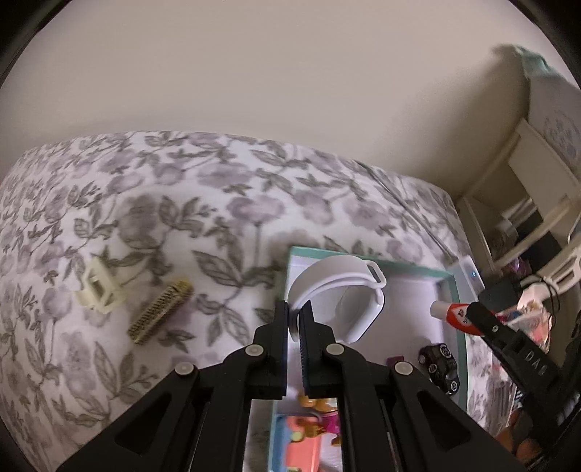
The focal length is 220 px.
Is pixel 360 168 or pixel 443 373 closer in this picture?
pixel 443 373

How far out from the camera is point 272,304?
0.212 meters

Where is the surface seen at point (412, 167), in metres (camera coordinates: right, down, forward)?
(0.254, -0.170, 0.388)

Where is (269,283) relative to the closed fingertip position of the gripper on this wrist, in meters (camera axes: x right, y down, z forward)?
(-0.020, -0.001, 0.092)

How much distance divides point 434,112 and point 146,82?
521 mm

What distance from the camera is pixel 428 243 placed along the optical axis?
30.1 cm

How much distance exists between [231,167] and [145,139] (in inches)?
7.62

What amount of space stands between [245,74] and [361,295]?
0.349 metres

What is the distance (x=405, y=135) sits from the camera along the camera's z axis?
335 mm

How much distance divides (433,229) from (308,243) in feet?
0.772

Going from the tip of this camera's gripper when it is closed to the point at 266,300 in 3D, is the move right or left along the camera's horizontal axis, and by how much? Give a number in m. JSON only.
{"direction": "left", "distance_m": 0.022}

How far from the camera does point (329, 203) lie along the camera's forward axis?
0.967ft

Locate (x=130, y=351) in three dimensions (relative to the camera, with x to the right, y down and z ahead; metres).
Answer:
(-0.152, 0.097, 0.156)

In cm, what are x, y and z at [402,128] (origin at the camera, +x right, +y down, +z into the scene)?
(20.6, -22.1, 32.4)

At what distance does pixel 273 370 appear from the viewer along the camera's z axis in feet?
0.234

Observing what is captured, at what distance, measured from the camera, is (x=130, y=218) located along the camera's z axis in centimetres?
22.5

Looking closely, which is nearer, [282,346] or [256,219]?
[282,346]

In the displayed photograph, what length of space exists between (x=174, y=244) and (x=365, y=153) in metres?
0.353

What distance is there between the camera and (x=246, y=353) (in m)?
0.076

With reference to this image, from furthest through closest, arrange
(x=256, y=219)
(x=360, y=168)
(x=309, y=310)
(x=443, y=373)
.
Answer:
(x=360, y=168), (x=256, y=219), (x=443, y=373), (x=309, y=310)

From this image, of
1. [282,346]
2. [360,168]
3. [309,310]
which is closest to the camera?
[282,346]

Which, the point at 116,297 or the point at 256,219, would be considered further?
the point at 256,219

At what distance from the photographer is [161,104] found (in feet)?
0.951

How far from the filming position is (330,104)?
30.4 centimetres

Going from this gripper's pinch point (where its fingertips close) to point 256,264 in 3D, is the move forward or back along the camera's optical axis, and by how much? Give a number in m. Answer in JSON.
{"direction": "forward", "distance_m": 0.100}

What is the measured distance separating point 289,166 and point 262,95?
0.132 metres

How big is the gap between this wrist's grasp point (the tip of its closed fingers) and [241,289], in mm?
96
